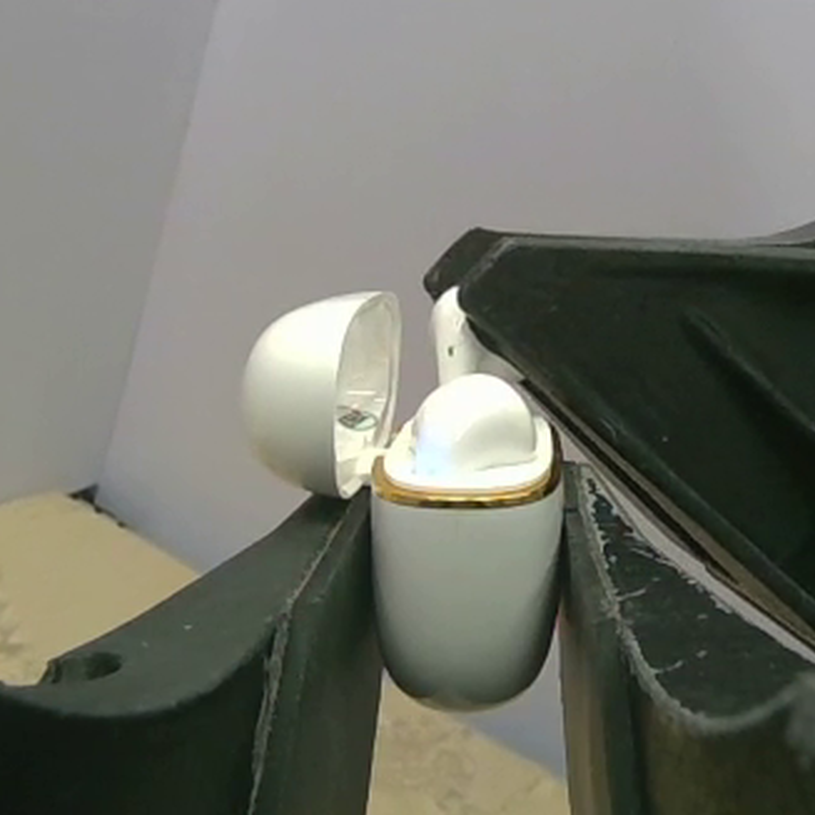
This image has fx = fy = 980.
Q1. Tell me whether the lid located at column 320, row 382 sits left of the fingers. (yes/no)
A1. Yes.

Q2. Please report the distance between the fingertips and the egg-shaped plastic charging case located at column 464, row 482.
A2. Around 4.1 cm.

